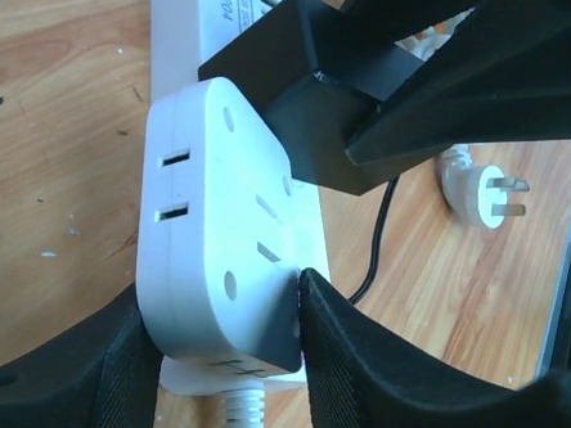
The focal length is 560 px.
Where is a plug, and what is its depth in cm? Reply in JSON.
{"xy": [477, 188], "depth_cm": 29.9}
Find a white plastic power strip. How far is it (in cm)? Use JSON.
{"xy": [232, 230], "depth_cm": 11.7}
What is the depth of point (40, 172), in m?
0.161
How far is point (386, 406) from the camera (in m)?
0.063
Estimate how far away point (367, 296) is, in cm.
24.3
